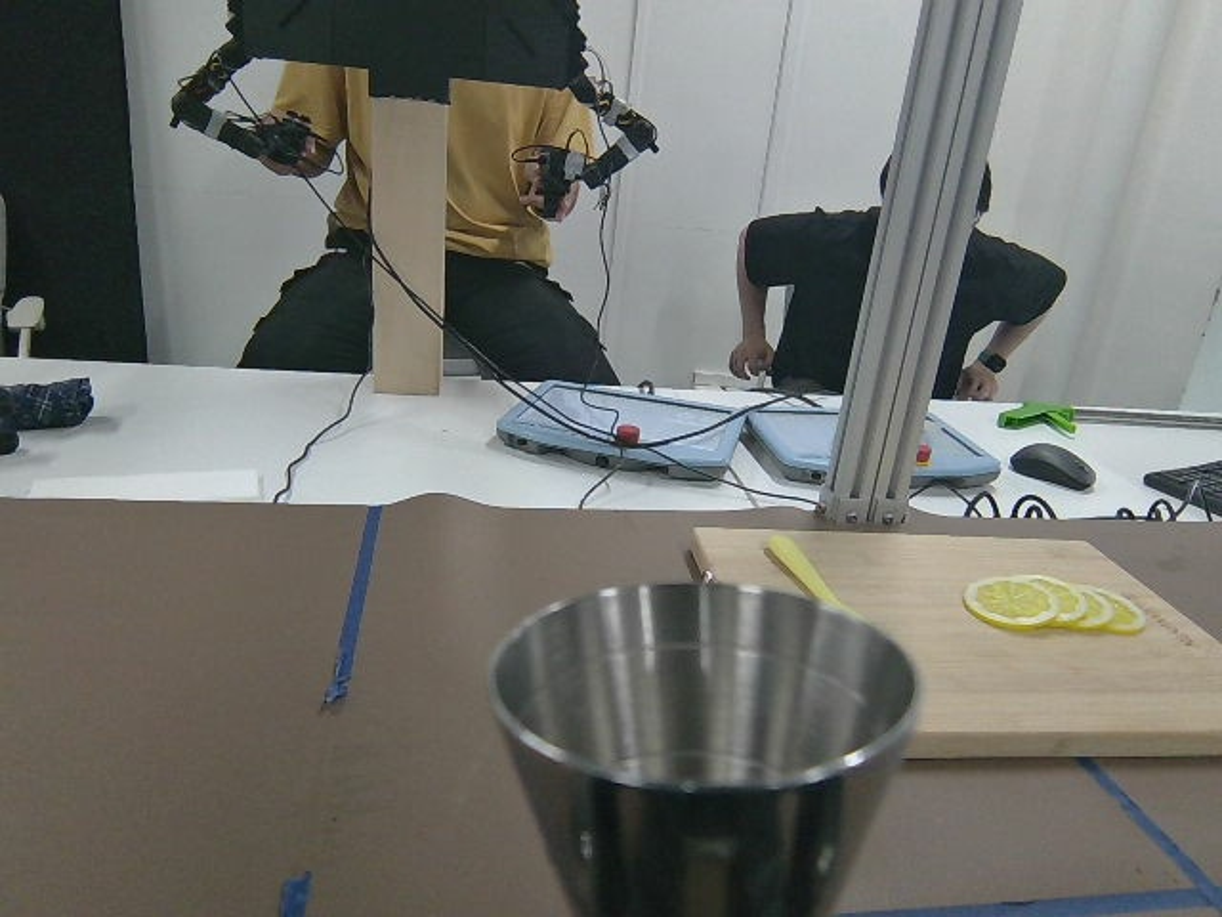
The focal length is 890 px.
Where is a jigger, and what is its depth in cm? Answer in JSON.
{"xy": [707, 736], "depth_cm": 18.9}
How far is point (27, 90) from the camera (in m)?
2.01
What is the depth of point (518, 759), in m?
0.16
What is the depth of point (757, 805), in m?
0.13
